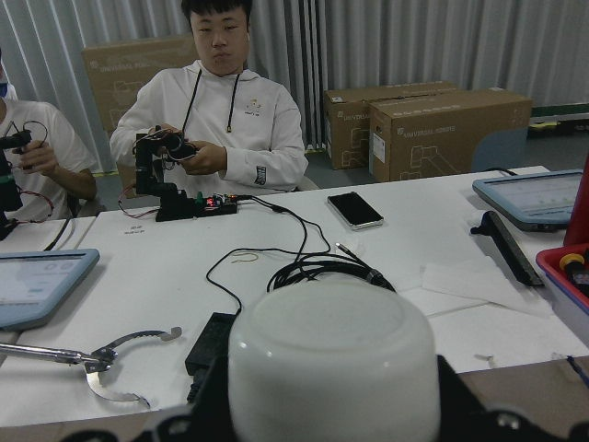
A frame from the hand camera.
Operator: Please verify whether the lens is less than 2 m from the spot at x=391, y=168.
Robot: No.
Operator: Can you tell how far the spot at x=312, y=44 is from the camera?
Robot: Roughly 2.95 m.
Operator: Estimate depth: the spot at x=97, y=207.
Robot: Roughly 1.47 m.
Operator: How far into the scene is the spot at x=423, y=152, counting from the camera?
Robot: Roughly 2.55 m.
Operator: How far off is the spot at x=149, y=228 from whoever took this picture?
Robot: Roughly 1.01 m.
Operator: Depth reading at the spot at x=461, y=159?
Robot: Roughly 2.61 m.
